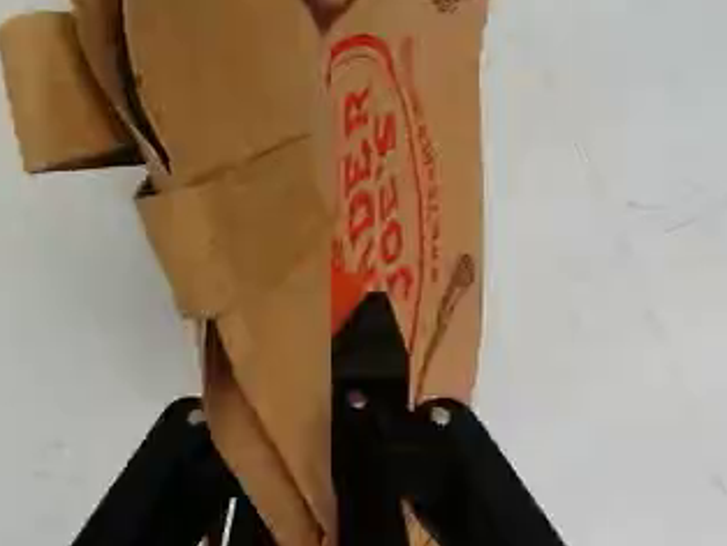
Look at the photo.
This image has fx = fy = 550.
From the camera's viewpoint, the farther of the surface at (461, 533) and the surface at (670, 440) is the surface at (670, 440).
Between the surface at (670, 440) and the surface at (461, 533), the distance is 46 cm.
The camera depth at the surface at (54, 524) is 45 cm.
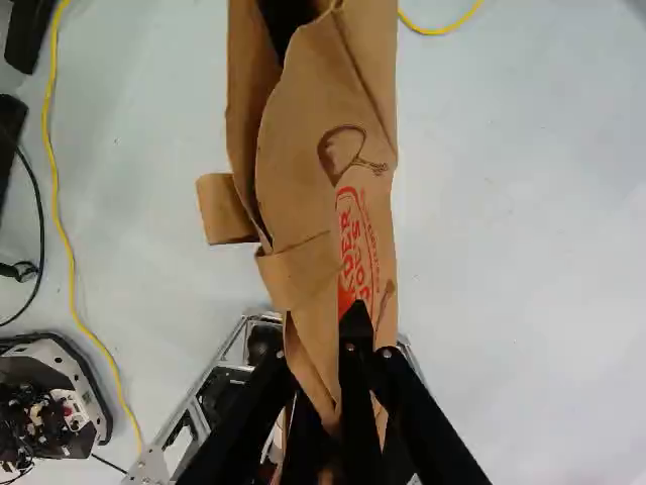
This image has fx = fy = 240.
From the camera's viewpoint, the farther of the surface at (543, 362) and the surface at (516, 153) is the surface at (543, 362).
Between the surface at (90, 157) and the surface at (543, 362), the distance is 172 cm.
The camera depth at the surface at (90, 157) is 72 cm.
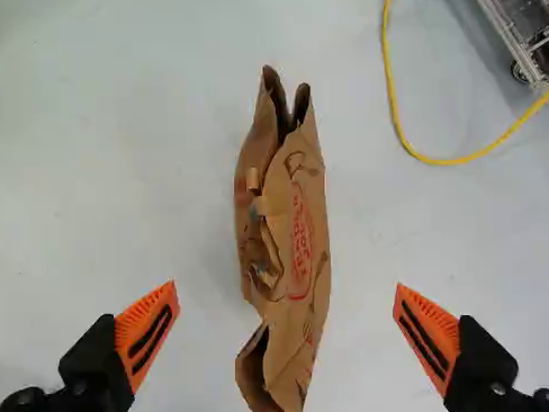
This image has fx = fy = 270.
From the camera's viewpoint, the farther of the surface at (64, 5) and the surface at (294, 227) is the surface at (64, 5).
Between the surface at (339, 323) and the surface at (479, 236), the distance is 39 cm.
The camera depth at the surface at (464, 340) is 12 cm.
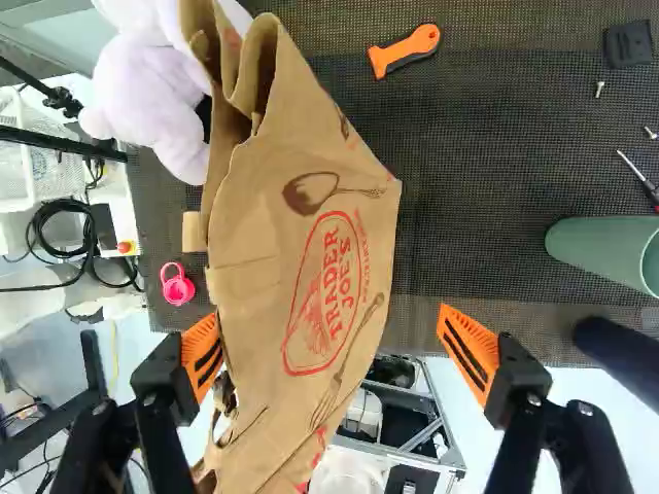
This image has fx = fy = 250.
From the camera's viewpoint, the farther of the surface at (361, 183) and the surface at (374, 61) is the surface at (374, 61).
Between the surface at (586, 160) and the surface at (588, 208), the distance is 8 cm.
The camera depth at the surface at (485, 275) is 42 cm.
